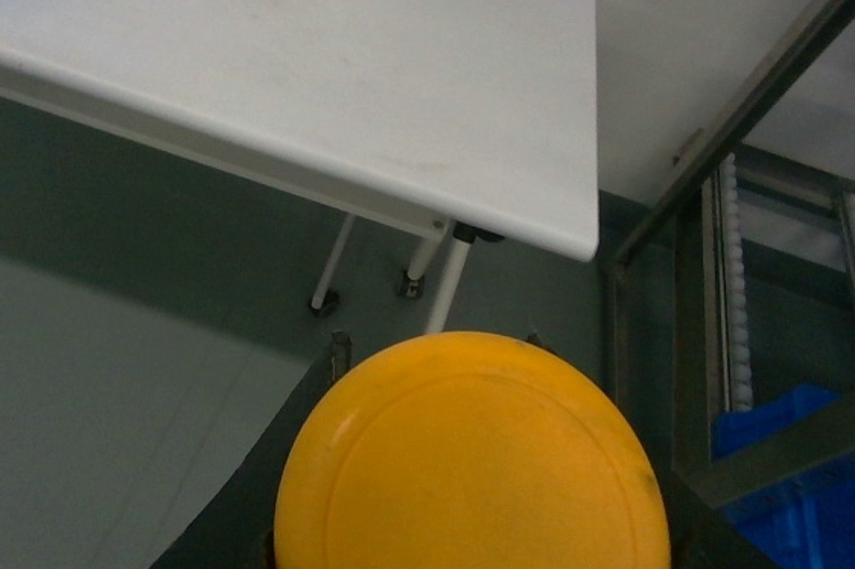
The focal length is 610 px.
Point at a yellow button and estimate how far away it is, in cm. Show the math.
Pixel: (473, 454)
Edge pixels: (291, 452), (644, 452)
Span in pixels = 644 - 291 = 353 px
Actual span ≈ 4.0 cm
Depth = focal length · actual span / span in pixels = 610 · 4.0 / 353 = 6.9 cm
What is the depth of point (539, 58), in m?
0.65
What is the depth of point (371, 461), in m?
0.06
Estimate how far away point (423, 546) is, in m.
0.06
